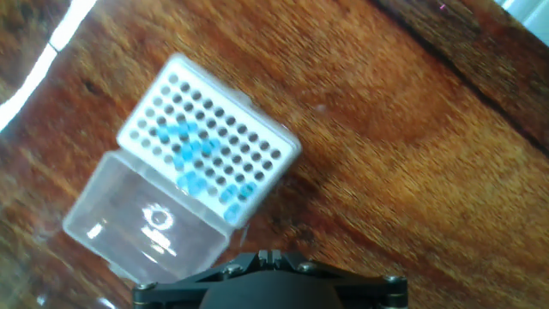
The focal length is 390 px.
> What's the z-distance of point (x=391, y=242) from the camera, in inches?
about 13.8 inches
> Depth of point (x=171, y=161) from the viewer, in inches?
about 11.6 inches
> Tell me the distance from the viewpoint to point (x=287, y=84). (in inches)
about 13.3 inches
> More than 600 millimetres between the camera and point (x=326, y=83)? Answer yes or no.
no
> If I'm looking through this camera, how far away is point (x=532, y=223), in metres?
about 0.339 metres
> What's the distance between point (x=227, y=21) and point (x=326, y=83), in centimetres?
about 10.1 centimetres
